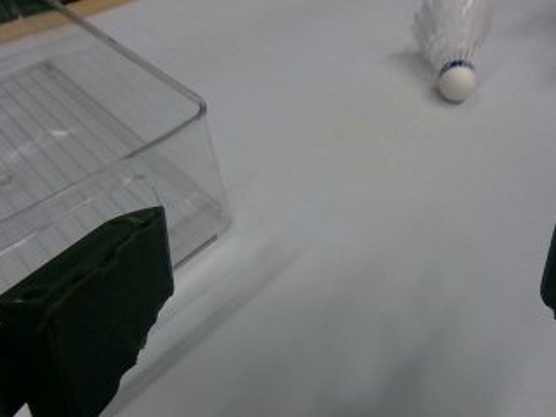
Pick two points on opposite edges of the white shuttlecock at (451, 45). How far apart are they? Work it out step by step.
True span ~ 5.1 cm
Edges: (413, 36), (474, 51)
Span in the image = sqrt((474 - 413)**2 + (51 - 36)**2) = 63 px
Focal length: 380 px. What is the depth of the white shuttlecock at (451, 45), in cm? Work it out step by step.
Depth = focal length * true span / span in the image = 380 * 5.1 / 63 = 30.8 cm
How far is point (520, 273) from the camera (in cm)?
19.7
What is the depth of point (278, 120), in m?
0.27
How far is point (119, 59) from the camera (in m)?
0.19
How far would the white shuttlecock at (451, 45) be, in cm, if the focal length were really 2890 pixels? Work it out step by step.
Depth = focal length * true span / span in the image = 2890 * 5.1 / 63 = 234.0 cm
